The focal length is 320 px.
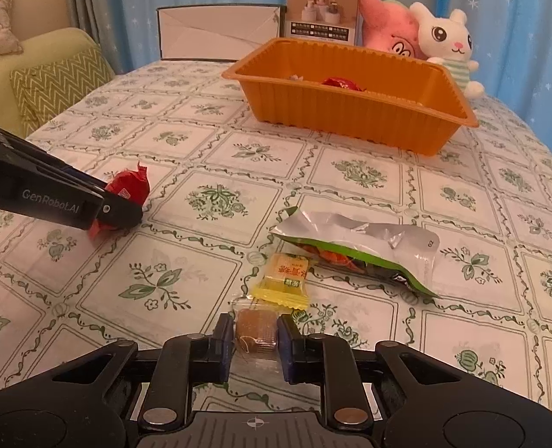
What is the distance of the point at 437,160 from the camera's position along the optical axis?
0.327 meters

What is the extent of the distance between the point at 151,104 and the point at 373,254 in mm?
378

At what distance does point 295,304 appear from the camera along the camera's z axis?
172mm

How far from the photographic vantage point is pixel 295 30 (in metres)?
0.548

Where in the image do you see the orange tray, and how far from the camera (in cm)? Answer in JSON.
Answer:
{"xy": [347, 117], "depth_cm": 32.8}

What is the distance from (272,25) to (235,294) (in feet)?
1.773

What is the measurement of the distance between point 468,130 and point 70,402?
0.512 metres

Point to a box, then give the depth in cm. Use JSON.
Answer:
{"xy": [320, 13], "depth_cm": 51.1}

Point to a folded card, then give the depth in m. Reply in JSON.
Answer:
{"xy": [219, 32], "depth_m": 0.566}

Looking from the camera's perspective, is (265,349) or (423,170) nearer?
(265,349)

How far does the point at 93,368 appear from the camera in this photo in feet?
0.228

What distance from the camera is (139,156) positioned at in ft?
1.001

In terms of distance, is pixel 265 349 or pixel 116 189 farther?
pixel 116 189

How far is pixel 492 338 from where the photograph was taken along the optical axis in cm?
16.4

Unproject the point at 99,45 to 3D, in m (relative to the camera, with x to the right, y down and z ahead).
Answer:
(-0.796, -0.850, 1.185)

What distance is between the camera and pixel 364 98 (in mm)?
299

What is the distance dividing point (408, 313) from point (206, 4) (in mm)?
657

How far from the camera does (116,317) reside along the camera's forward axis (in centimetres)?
16.8

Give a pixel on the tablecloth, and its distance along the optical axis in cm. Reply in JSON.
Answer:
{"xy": [211, 152], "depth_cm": 31.4}

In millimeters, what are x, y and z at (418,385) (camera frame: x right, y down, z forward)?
(34, 37, 64)

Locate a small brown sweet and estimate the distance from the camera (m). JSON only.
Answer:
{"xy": [254, 330], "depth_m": 0.124}

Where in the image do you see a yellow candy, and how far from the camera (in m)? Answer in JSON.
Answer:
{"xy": [284, 278], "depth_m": 0.179}

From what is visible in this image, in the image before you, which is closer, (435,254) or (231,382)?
(231,382)
